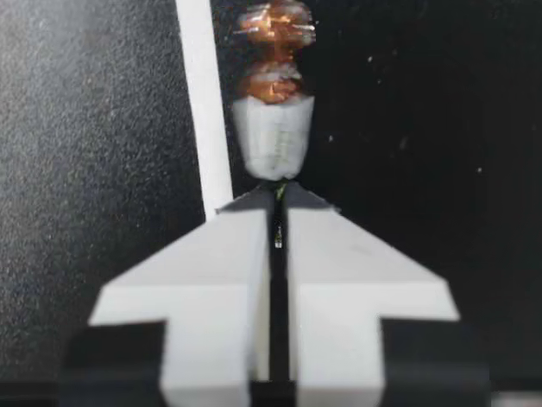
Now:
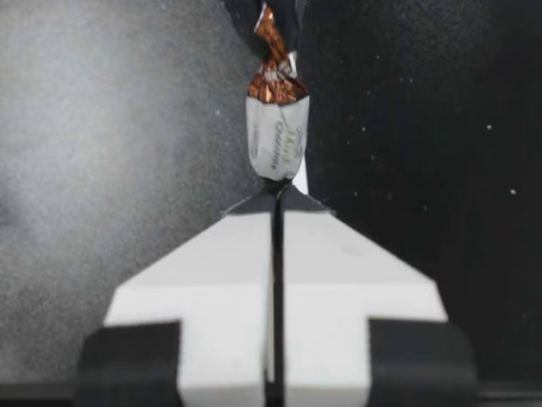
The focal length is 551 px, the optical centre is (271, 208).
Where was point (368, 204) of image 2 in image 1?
[357, 162]
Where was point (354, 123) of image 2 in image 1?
out of view
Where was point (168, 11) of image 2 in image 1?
out of view
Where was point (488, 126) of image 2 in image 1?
out of view
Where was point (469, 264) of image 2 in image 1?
out of view
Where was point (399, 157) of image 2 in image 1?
[432, 56]
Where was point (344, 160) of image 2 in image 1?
[307, 61]
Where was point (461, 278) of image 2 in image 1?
[541, 314]
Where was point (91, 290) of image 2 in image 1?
out of view
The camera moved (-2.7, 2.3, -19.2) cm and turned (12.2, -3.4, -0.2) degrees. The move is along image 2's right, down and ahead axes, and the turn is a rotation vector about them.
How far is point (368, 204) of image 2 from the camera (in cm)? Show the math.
Match in image 1: (357, 162)
Lens distortion: small
With the camera's turn undone = (357, 162) rotated by (-12.2, 3.4, 0.2) degrees = (391, 280)
Parallax in y = 280 - 204 = 76 px
Pixels from centre = 280 - 208 = 72 px
Depth = (focal length * move down - pixels from centre * move ahead) / parallax = (551 * 2.3 - 72 * (-19.2)) / 76 = (1267.3 - (-1382.4)) / 76 = 2649.7 / 76 = 34.9 cm
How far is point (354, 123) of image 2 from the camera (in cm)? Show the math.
Match in image 1: out of view, so can't triangulate
Depth: about 34.5 cm
